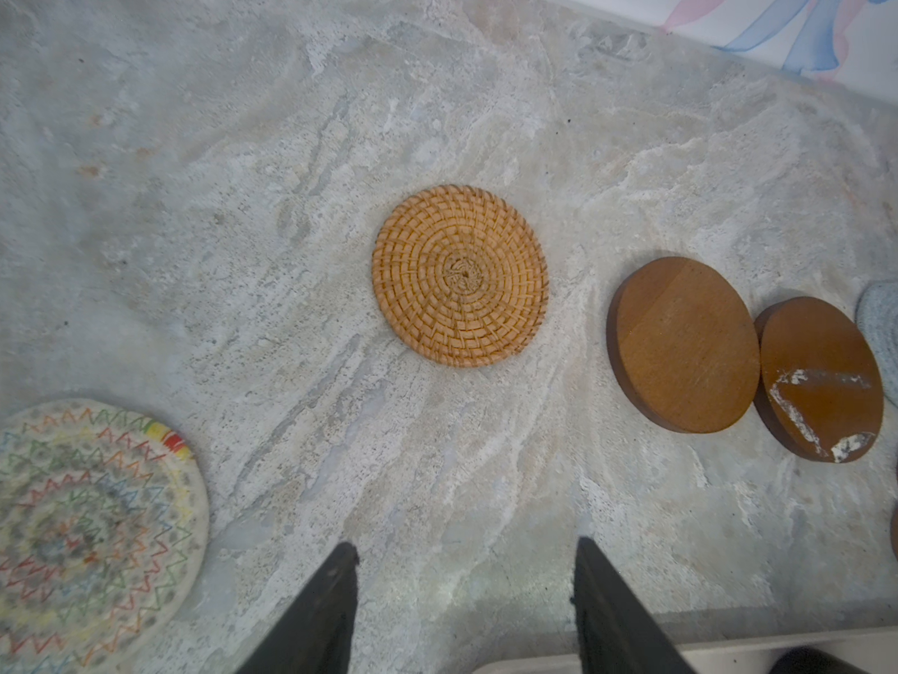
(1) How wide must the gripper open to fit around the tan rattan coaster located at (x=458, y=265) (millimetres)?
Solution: About 105 mm.
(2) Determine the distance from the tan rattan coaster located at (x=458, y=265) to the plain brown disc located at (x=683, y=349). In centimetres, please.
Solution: About 15.2 cm.
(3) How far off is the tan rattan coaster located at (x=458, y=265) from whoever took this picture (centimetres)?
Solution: About 22.5 cm.
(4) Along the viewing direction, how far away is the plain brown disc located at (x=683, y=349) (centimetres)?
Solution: About 24.1 cm.
